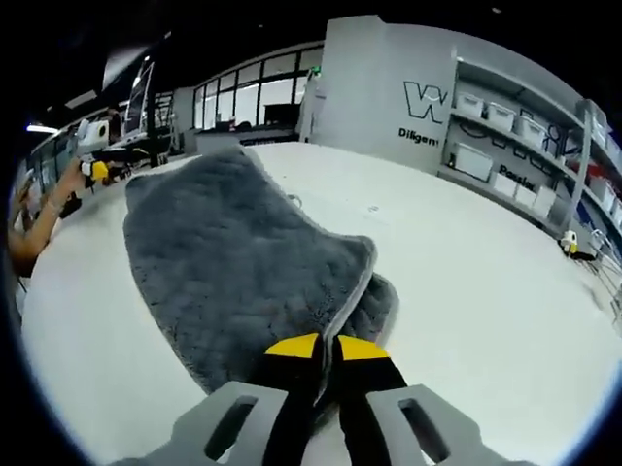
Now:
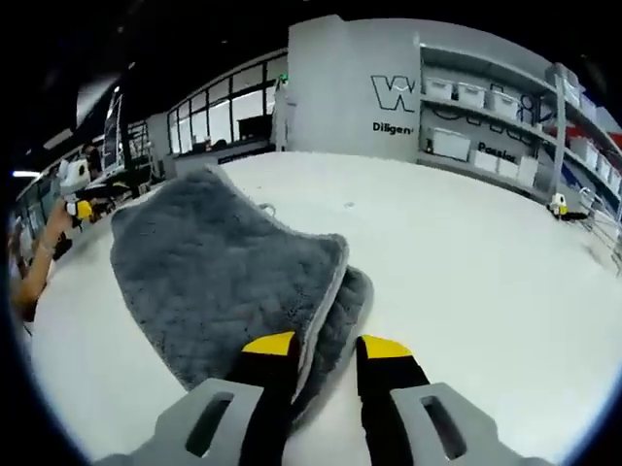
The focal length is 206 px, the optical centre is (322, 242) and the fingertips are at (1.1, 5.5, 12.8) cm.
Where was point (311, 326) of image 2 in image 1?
[329, 327]
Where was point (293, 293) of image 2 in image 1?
[320, 294]
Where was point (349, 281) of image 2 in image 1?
[375, 289]
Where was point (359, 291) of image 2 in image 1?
[383, 300]
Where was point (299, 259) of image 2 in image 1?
[327, 259]
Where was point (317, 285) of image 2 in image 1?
[344, 290]
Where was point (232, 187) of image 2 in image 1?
[264, 173]
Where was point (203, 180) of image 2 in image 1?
[235, 161]
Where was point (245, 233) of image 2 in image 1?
[272, 223]
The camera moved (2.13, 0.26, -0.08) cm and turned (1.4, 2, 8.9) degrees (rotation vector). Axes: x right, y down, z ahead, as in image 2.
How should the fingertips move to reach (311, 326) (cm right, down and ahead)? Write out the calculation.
Match in image 1: (329, 327)
Lens distortion: too large to triangulate
Depth ≈ 11.9 cm
Right of the camera ≈ -0.7 cm
Down from the camera ≈ 5.2 cm
Offset = (right, down, depth) - fingertips = (-0.7, 5.2, 11.9) - (1.1, 5.5, 12.8) = (-1.8, -0.3, -0.9) cm
Between the fingers? yes
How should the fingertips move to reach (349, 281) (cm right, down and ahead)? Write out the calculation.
Match in image 1: (375, 289)
Lens distortion: too large to triangulate
Depth ≈ 15.8 cm
Right of the camera = (x - centre x) × depth / focal length = (349 - 322) × 15.8 / 206 = 2.1 cm
Down from the camera = (y - centre y) × depth / focal length = (281 - 242) × 15.8 / 206 = 3.0 cm
Offset = (right, down, depth) - fingertips = (2.1, 3.0, 15.8) - (1.1, 5.5, 12.8) = (1.0, -2.5, 3.0) cm
Between the fingers? no
